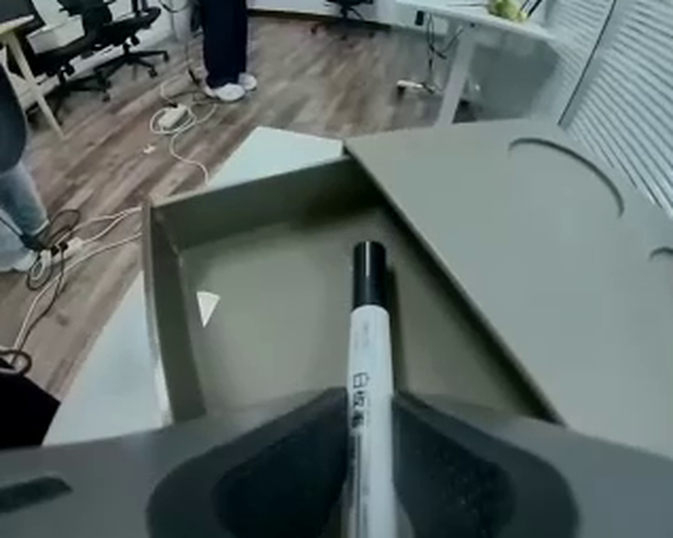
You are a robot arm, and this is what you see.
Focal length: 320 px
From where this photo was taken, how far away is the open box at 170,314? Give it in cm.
12.5 cm.
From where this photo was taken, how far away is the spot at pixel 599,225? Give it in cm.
13.9 cm.
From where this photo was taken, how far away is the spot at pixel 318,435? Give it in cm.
9.7 cm.
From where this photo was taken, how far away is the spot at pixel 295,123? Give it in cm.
167.7 cm.
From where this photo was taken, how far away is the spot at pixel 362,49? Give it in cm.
245.3 cm.
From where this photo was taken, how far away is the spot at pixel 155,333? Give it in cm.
10.5 cm.
